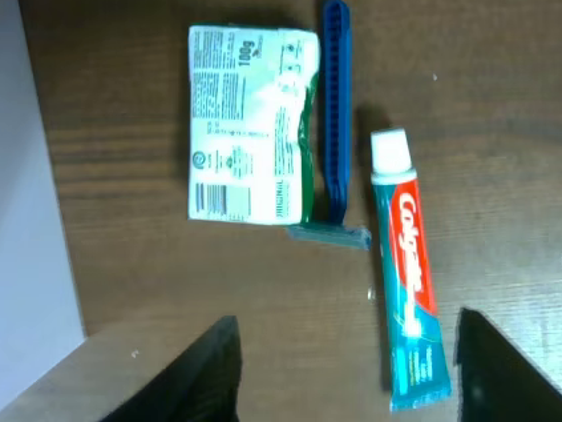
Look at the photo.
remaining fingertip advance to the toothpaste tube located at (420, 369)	9 centimeters
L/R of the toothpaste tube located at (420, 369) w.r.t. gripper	right
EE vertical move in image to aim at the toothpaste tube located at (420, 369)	down
